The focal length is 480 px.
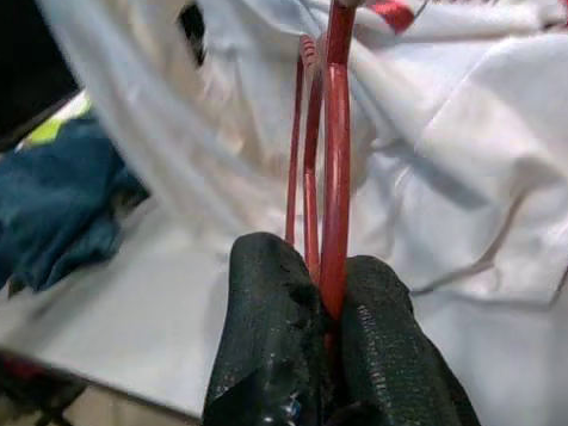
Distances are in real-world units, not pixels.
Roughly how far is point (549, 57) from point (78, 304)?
1.217ft

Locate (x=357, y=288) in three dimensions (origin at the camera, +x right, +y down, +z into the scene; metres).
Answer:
(0.011, 0.012, 0.076)

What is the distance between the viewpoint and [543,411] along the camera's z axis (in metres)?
0.181

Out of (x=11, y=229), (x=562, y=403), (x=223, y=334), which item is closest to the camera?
(x=223, y=334)

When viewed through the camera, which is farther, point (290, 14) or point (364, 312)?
point (290, 14)

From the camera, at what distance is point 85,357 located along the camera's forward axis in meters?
0.334

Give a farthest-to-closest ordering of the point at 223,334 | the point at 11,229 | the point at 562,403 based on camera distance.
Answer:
the point at 11,229, the point at 562,403, the point at 223,334

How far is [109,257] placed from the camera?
1.455 feet

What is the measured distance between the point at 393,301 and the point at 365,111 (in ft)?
0.584

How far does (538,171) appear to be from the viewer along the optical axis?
22.8 cm

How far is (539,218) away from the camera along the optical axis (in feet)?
0.777

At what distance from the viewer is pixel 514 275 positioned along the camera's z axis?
0.235 m

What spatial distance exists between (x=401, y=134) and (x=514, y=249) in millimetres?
84

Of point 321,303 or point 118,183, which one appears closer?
point 321,303

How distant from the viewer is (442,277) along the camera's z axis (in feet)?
0.829

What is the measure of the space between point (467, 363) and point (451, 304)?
3.4cm

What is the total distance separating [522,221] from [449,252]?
0.038 m

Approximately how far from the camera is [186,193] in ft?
0.890

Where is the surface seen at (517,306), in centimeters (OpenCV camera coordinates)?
(10.8, 4.3, 22.3)

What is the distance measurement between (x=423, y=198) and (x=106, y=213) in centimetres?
36.8

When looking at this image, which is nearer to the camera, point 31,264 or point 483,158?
point 483,158

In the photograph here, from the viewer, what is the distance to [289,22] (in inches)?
9.02

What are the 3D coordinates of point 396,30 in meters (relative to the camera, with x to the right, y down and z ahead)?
(0.054, -0.087, 0.232)
